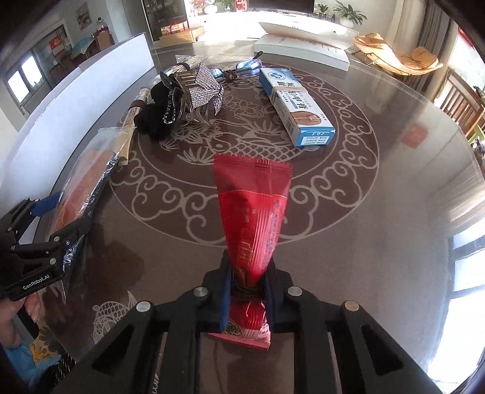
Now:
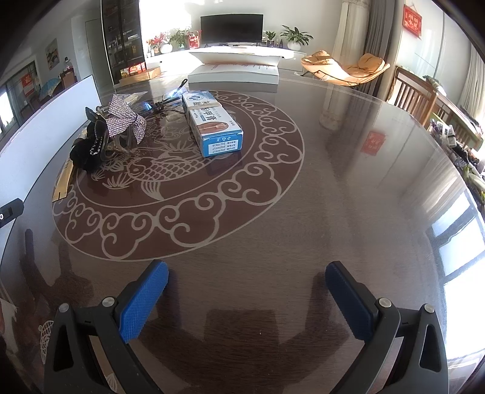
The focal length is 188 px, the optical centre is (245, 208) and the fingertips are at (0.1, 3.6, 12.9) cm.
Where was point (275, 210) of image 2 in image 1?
[356, 214]
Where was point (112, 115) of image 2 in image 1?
[197, 85]
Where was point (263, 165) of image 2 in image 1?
[347, 165]
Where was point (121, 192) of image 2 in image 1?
[204, 169]
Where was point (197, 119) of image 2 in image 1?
[288, 104]
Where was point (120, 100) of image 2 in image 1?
[206, 70]
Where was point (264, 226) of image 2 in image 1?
[348, 227]
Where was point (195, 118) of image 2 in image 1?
[285, 103]
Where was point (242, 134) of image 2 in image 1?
[333, 132]
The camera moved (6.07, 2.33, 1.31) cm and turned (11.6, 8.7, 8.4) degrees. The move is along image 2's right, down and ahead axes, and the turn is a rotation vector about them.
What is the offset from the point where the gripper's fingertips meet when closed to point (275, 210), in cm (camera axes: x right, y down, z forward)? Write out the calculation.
In image 1: (356, 214)
Lens distortion: too large to triangulate
Depth by eye ≈ 15.9 cm
Right of the camera = (x - centre x) * depth / focal length = (275 - 245) * 15.9 / 188 = 2.5 cm
Down from the camera = (y - centre y) * depth / focal length = (210 - 208) * 15.9 / 188 = 0.2 cm
Offset = (right, down, depth) - fingertips = (2.5, 0.2, 15.9) - (0.1, 3.6, 12.9) = (2.4, -3.4, 3.0) cm
Between the fingers? no
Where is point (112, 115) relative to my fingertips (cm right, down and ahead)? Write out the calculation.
In image 1: (197, 85)
Lens distortion: too large to triangulate
Depth by eye ≈ 15.2 cm
Right of the camera ≈ -15.1 cm
Down from the camera ≈ -10.5 cm
Offset = (right, down, depth) - fingertips = (-15.1, -10.5, 15.2) - (0.1, 3.6, 12.9) = (-15.2, -14.1, 2.3) cm
Between the fingers? no
